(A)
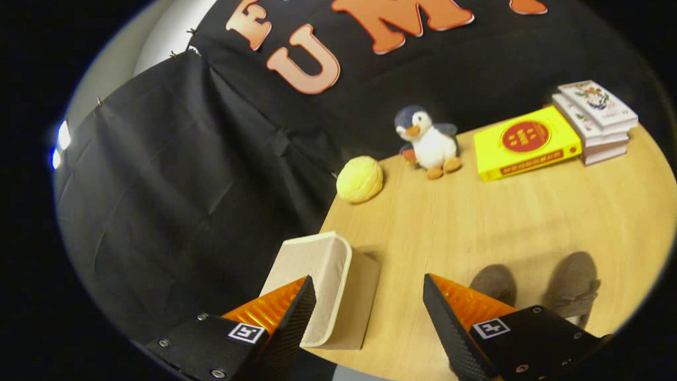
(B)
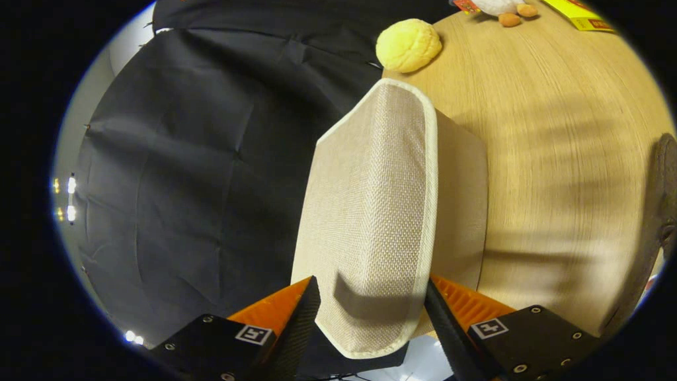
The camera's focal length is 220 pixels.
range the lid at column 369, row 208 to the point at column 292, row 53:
1027 mm
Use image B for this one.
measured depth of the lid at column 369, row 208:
135 mm
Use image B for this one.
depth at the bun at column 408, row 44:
338 mm
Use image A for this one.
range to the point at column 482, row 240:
305 mm
